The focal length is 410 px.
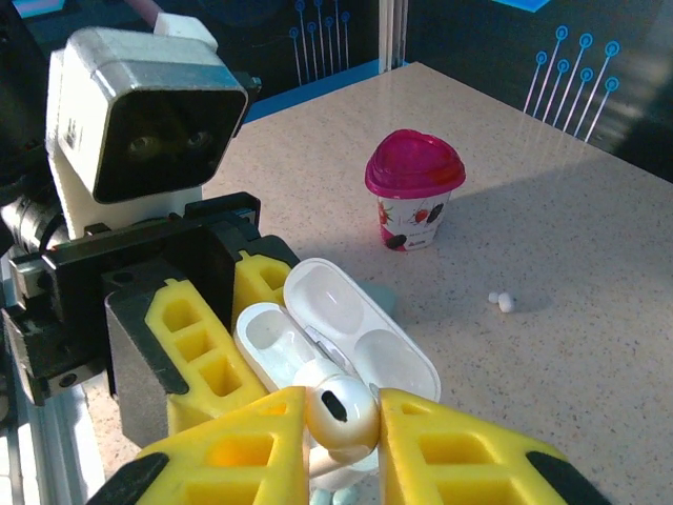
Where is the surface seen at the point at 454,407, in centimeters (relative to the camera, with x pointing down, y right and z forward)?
(12.8, 9.9, 34.8)

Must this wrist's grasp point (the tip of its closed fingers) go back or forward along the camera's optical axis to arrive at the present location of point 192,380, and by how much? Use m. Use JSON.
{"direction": "forward", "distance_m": 0.019}

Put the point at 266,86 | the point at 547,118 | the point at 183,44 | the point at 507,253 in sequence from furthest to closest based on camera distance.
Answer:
the point at 266,86 → the point at 547,118 → the point at 507,253 → the point at 183,44

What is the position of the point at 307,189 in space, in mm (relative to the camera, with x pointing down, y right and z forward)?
(-91, -41, 559)

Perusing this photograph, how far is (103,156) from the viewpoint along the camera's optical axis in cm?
10.2

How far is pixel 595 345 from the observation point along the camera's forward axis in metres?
0.379

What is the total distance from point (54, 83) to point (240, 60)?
66.4 cm

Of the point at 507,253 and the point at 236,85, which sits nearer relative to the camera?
the point at 236,85

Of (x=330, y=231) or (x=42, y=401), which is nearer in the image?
(x=42, y=401)

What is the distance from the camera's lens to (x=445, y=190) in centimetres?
39.6

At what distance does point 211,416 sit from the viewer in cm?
10.9

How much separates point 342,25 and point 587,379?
71.2cm

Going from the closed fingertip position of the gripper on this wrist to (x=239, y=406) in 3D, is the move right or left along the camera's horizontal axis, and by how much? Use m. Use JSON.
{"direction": "left", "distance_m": 0.029}

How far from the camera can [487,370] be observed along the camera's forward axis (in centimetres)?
36.9

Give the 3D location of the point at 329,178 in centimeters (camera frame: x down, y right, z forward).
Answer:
(-10.9, -1.2, 57.5)

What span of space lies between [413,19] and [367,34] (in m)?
0.092

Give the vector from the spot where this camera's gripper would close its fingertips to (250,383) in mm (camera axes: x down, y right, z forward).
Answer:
(2, -27, 26)

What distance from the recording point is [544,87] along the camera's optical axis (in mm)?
620

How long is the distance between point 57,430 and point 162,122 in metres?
0.369

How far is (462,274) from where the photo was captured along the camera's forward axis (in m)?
0.445

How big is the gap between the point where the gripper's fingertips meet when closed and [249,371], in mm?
39

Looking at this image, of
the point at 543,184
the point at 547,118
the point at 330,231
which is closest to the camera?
the point at 330,231

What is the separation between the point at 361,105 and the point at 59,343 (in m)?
0.655

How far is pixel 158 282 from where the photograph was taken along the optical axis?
0.421ft

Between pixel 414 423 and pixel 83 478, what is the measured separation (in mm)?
365

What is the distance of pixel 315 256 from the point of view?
0.476 meters

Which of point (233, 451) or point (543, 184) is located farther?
point (543, 184)
